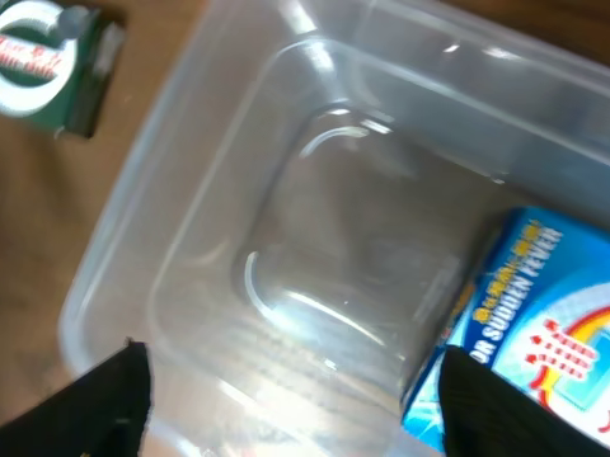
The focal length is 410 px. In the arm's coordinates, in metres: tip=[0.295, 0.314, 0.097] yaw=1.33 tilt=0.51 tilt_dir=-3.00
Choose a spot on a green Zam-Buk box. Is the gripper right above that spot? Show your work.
Green Zam-Buk box: at (50, 43)
Where the gripper would land: (340, 308)
Gap right in the picture ~ -0.144 m
Gap up in the picture ~ 0.132 m
Picture right, in the arm's axes = (cos(yaw), sin(yaw)) = (cos(1.33), sin(1.33)) = (0.238, 0.971)
Picture up, in the arm's axes = (-sin(yaw), cos(yaw)) = (-0.971, 0.238)
Move = gap right * picture right + gap up * picture up = -0.144 * (0.238, 0.971) + 0.132 * (-0.971, 0.238) = (-0.162, -0.108) m
Goal = tip + move = (0.295, 0.314) + (-0.162, -0.108) = (0.133, 0.206) m
Distance to move = sqrt((-0.162)**2 + (-0.108)**2) = 0.195 m
Lined up (within 0.02 m)? 0.195 >= 0.02, so no
